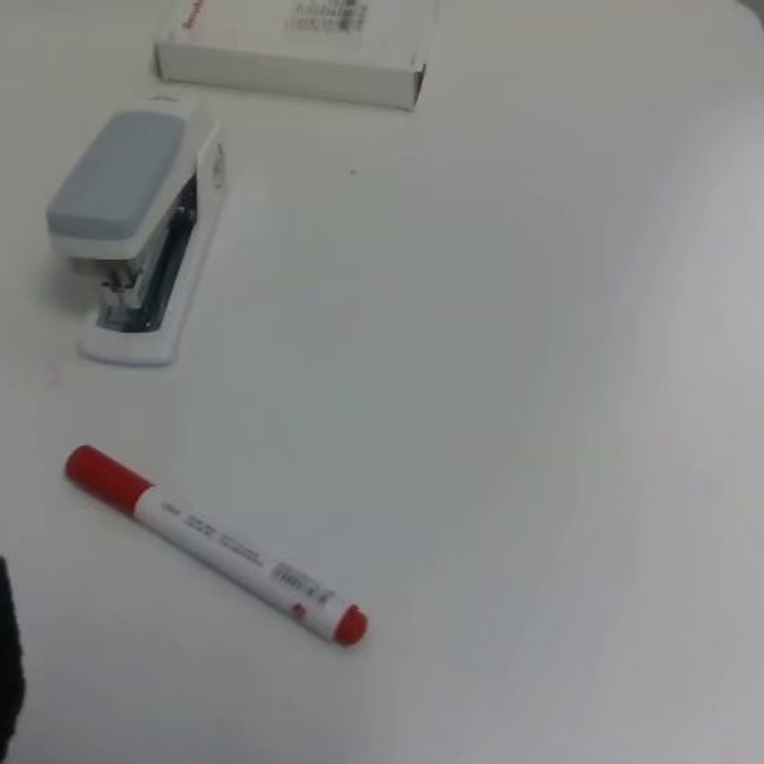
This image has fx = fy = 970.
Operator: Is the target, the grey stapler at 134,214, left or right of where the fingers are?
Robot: left
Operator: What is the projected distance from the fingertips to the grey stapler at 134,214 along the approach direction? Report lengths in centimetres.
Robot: 30.3
